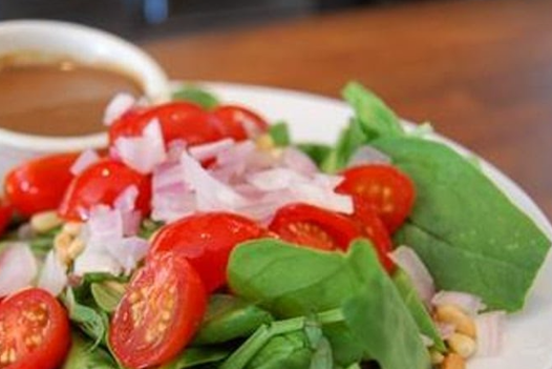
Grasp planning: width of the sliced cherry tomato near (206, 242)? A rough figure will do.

0.02 meters

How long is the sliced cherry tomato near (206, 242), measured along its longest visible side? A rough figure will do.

0.03 meters

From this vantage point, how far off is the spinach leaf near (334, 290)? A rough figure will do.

0.38 meters

